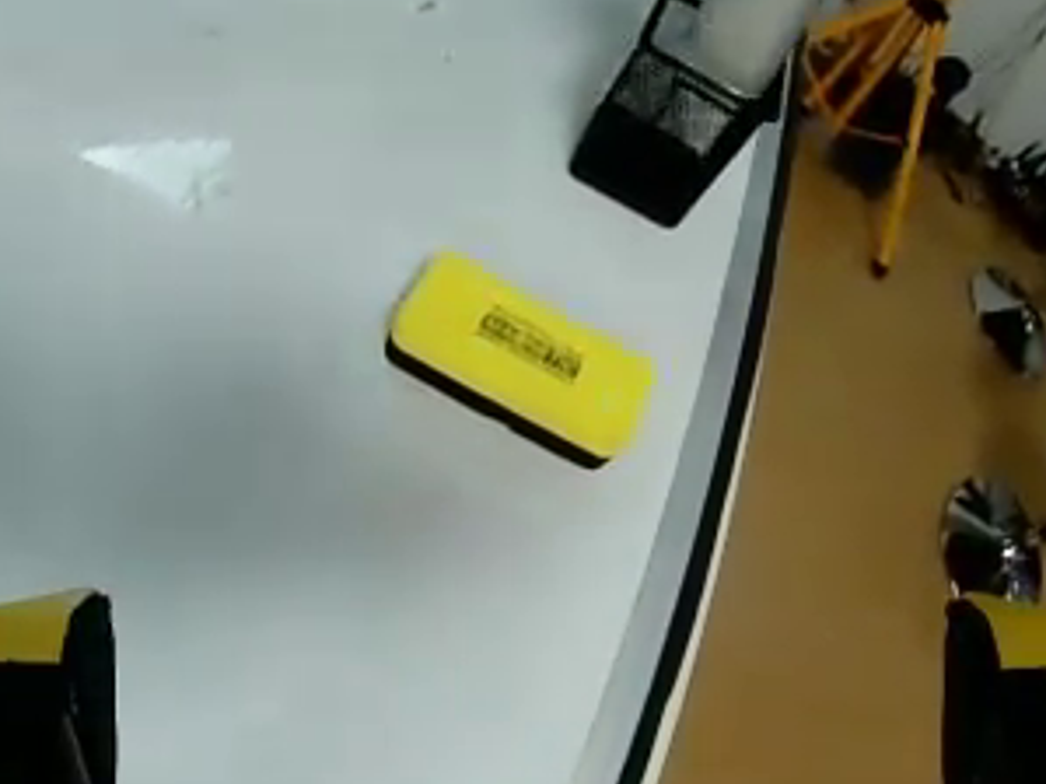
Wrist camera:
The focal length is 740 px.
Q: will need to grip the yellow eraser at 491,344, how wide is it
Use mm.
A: 54
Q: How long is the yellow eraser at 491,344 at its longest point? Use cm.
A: 10.9
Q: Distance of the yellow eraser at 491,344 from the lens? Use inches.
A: 12.1
